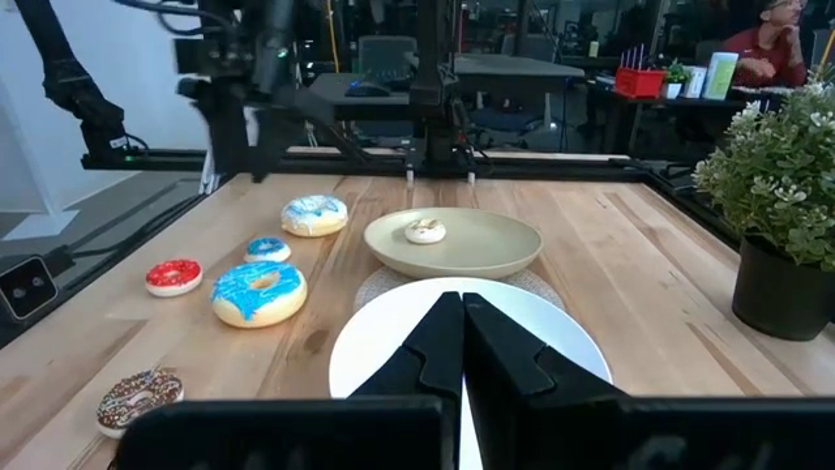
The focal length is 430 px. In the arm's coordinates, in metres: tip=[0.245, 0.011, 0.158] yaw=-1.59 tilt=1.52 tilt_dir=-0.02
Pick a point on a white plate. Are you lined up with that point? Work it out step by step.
White plate: pixel (381, 325)
Going straight down, the gripper lands: below the image
Error right in the image ≈ -0.046 m
Error up in the image ≈ 0.188 m
Image right, in the arm's axes = (cos(yaw), sin(yaw)) = (cos(-1.59), sin(-1.59)) = (-0.019, -1.000)
Image up, in the arm's axes = (-sin(yaw), cos(yaw)) = (1.000, -0.019)
Move = error right * image right + error up * image up = -0.046 * (-0.019, -1.000) + 0.188 * (1.000, -0.019) = (0.189, 0.042) m
New position = tip + move = (0.245, 0.011) + (0.189, 0.042) = (0.434, 0.053) m
Length of the move = sqrt(0.189^2 + 0.042^2) = 0.194 m
Lined up (within 0.02 m)? 0.194 >= 0.02, so no
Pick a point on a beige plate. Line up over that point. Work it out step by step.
Beige plate: pixel (488, 247)
Going straight down, the gripper lands: below the image
Error right in the image ≈ 0.061 m
Error up in the image ≈ 0.354 m
Image right, in the arm's axes = (cos(yaw), sin(yaw)) = (cos(-1.59), sin(-1.59)) = (-0.019, -1.000)
Image up, in the arm's axes = (-sin(yaw), cos(yaw)) = (1.000, -0.019)
Move = error right * image right + error up * image up = 0.061 * (-0.019, -1.000) + 0.354 * (1.000, -0.019) = (0.353, -0.068) m
New position = tip + move = (0.245, 0.011) + (0.353, -0.068) = (0.598, -0.057) m
Length of the move = sqrt(0.353^2 + (-0.068)^2) = 0.359 m
Lined up already (within 0.02 m)? 0.359 >= 0.02, so no
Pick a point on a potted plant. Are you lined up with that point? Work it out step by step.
Potted plant: pixel (766, 176)
Going straight down, the gripper lands: below the image
Error right in the image ≈ 0.251 m
Error up in the image ≈ 0.225 m
Image right, in the arm's axes = (cos(yaw), sin(yaw)) = (cos(-1.59), sin(-1.59)) = (-0.019, -1.000)
Image up, in the arm's axes = (-sin(yaw), cos(yaw)) = (1.000, -0.019)
Move = error right * image right + error up * image up = 0.251 * (-0.019, -1.000) + 0.225 * (1.000, -0.019) = (0.220, -0.255) m
New position = tip + move = (0.245, 0.011) + (0.220, -0.255) = (0.465, -0.244) m
Length of the move = sqrt(0.220^2 + (-0.255)^2) = 0.337 m
Lined up (within 0.02 m)? 0.337 >= 0.02, so no
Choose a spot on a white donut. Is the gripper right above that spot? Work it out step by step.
White donut: pixel (315, 214)
Going straight down, the gripper lands: below the image
Error right in the image ≈ -0.149 m
Error up in the image ≈ 0.401 m
Image right, in the arm's axes = (cos(yaw), sin(yaw)) = (cos(-1.59), sin(-1.59)) = (-0.019, -1.000)
Image up, in the arm's axes = (-sin(yaw), cos(yaw)) = (1.000, -0.019)
Move = error right * image right + error up * image up = -0.149 * (-0.019, -1.000) + 0.401 * (1.000, -0.019) = (0.404, 0.141) m
New position = tip + move = (0.245, 0.011) + (0.404, 0.141) = (0.649, 0.152) m
Length of the move = sqrt(0.404^2 + 0.141^2) = 0.428 m
Lined up (within 0.02 m)? 0.428 >= 0.02, so no
